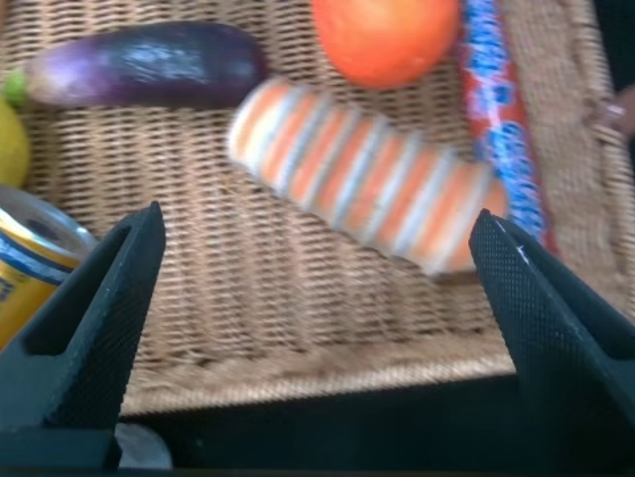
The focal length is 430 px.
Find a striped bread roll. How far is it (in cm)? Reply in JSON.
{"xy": [389, 187], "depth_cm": 20.5}
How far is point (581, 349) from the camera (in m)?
0.08
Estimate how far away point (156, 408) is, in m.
0.18
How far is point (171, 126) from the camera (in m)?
0.26
